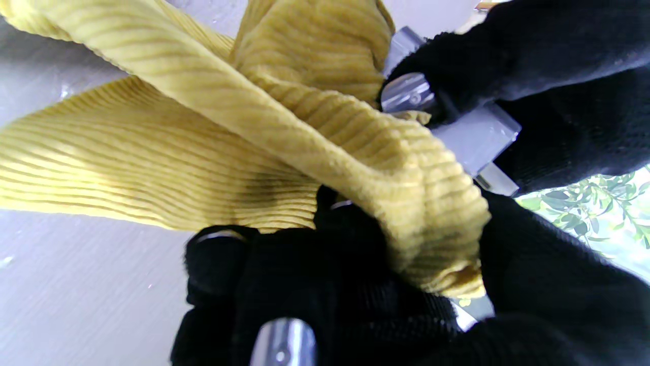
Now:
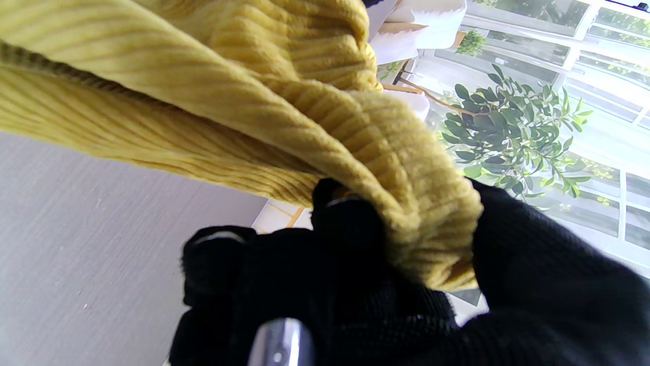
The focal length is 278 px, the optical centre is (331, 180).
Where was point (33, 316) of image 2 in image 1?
[102, 291]
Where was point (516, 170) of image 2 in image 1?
[580, 209]
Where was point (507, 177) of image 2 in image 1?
[570, 215]
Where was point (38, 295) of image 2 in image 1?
[110, 272]
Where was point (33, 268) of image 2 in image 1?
[110, 248]
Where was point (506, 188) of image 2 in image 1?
[567, 226]
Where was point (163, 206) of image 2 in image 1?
hidden
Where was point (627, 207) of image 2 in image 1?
out of view
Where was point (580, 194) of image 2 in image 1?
out of view
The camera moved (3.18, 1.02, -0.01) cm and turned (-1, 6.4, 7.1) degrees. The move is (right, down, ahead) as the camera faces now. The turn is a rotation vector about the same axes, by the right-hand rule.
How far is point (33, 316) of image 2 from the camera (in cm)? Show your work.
In image 1: (102, 291)
Lens distortion: too large to triangulate
Depth: about 24.7 cm
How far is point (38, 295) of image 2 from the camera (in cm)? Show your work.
In image 1: (110, 272)
Lens distortion: too large to triangulate
Depth: about 24.3 cm
